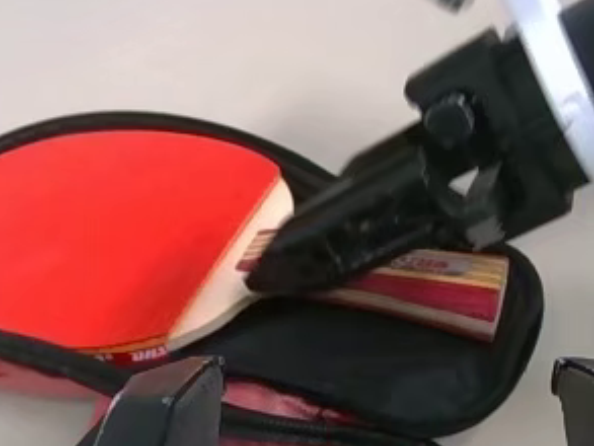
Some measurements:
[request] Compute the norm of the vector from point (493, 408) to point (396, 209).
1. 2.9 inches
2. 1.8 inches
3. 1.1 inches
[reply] 1. 2.9 inches
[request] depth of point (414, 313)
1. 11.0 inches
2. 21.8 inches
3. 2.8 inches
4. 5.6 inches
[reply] 1. 11.0 inches
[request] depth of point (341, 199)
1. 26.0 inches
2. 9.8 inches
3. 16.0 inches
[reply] 2. 9.8 inches
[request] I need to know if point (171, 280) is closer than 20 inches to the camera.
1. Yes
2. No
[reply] 1. Yes
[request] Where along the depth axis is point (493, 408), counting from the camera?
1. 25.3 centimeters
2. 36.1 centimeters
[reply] 1. 25.3 centimeters
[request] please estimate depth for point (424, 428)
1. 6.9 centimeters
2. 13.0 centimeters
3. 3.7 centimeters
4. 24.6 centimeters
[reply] 4. 24.6 centimeters
